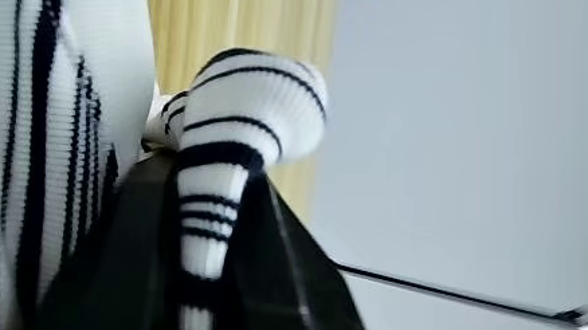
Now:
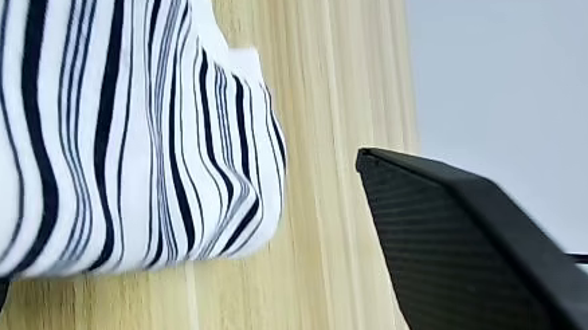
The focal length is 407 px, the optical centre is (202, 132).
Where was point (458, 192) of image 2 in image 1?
on the gripper
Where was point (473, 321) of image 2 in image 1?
on the gripper
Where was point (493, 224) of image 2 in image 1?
on the gripper
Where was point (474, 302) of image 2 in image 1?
on the gripper
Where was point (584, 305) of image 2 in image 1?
on the gripper
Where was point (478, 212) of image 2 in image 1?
on the gripper
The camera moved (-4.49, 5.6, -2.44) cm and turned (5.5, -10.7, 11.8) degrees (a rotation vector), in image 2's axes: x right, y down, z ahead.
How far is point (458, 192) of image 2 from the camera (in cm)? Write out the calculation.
Same point in image 1: it moves with the camera, so can't triangulate
Estimated depth ≈ 6.5 cm
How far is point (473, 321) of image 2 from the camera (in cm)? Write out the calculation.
Same point in image 1: it moves with the camera, so can't triangulate
Estimated depth ≈ 6.1 cm
